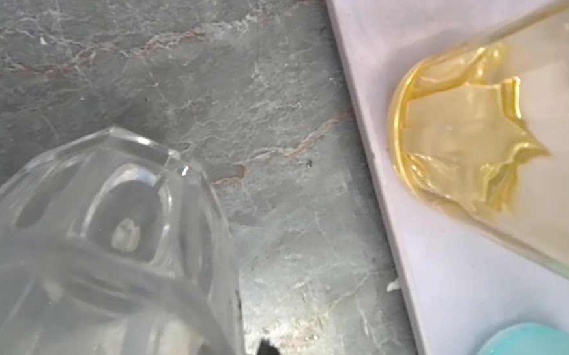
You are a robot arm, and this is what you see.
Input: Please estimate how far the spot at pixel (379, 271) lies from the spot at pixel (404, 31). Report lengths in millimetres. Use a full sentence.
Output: The vector from the spot at pixel (379, 271) to the spot at pixel (404, 31) has a length of 86 millimetres.
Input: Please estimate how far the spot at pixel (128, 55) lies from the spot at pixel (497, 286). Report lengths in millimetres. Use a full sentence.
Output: The vector from the spot at pixel (128, 55) to the spot at pixel (497, 286) has a length of 165 millimetres.
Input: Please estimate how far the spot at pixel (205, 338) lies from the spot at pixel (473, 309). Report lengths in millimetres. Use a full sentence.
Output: The vector from the spot at pixel (205, 338) to the spot at pixel (473, 309) has a length of 105 millimetres.
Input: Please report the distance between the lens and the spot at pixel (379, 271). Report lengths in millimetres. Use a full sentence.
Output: The camera sees the spot at pixel (379, 271) at a depth of 178 millimetres.
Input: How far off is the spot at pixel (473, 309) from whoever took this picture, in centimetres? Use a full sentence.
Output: The distance from the camera to the spot at pixel (473, 309) is 18.8 centimetres.
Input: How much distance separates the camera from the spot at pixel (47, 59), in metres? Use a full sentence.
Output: The distance between the lens and the spot at pixel (47, 59) is 0.136 metres.
